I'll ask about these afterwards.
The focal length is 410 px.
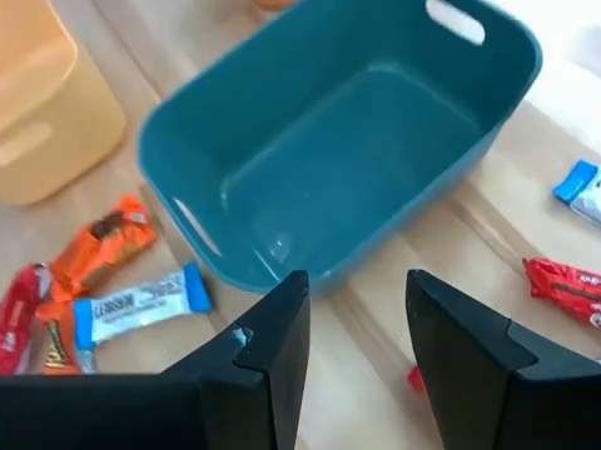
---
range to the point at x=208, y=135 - 11 inches
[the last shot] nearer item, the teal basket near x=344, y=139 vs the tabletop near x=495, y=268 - The tabletop
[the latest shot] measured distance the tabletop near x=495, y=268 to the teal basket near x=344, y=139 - 5 inches
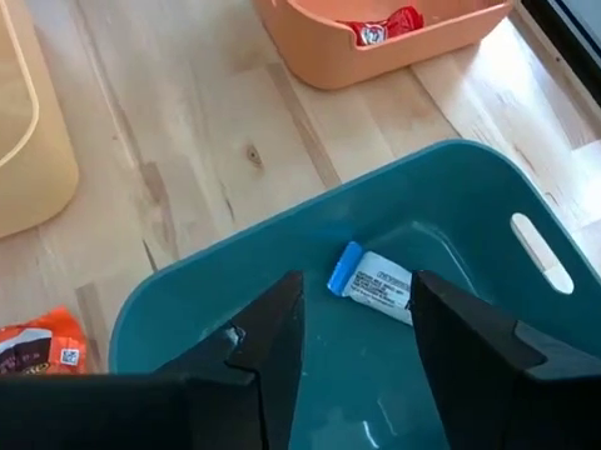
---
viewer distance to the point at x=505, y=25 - 13 inches
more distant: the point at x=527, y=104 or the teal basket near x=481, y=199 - The point at x=527, y=104
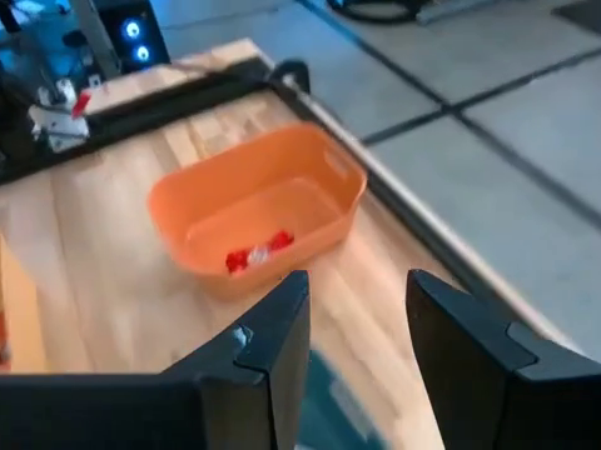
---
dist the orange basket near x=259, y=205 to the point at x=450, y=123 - 62 inches
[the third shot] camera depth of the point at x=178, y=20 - 110 inches
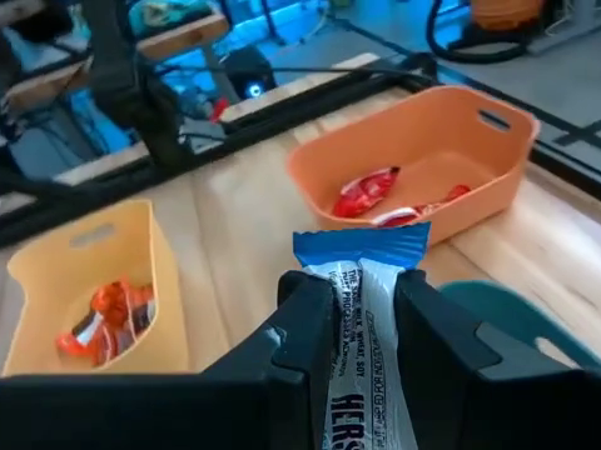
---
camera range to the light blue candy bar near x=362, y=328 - 4 inches
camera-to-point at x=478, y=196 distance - 13 inches
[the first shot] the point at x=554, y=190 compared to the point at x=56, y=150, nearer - The point at x=554, y=190
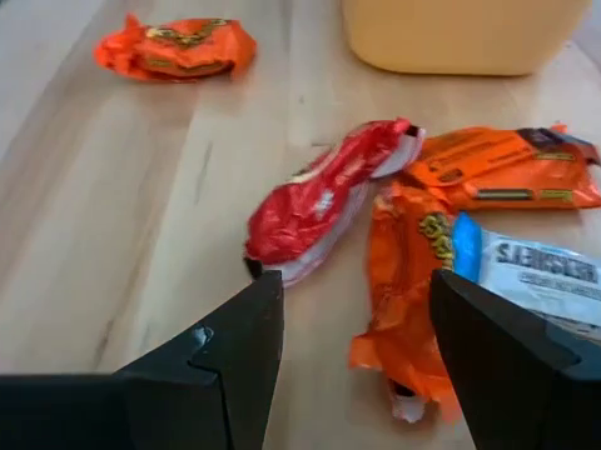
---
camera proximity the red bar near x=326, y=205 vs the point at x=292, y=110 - The red bar near x=326, y=205
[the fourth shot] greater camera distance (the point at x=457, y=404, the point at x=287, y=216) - The point at x=287, y=216
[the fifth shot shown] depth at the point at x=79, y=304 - 5 inches
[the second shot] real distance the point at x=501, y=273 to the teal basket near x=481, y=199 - 2 inches
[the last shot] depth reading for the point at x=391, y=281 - 5 inches
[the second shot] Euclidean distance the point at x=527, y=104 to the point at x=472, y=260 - 6 inches
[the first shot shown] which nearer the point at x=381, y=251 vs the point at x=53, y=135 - The point at x=381, y=251
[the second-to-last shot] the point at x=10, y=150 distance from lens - 63 inches
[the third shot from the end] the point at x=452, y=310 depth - 3 inches
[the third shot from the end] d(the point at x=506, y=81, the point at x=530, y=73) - 6 inches
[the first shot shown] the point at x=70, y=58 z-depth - 11 inches
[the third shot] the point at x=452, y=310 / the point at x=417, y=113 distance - 78 inches
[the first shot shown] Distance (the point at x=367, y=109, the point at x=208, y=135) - 4 inches
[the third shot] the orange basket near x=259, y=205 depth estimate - 20 inches
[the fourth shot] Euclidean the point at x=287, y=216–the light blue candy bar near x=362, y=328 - 14 inches
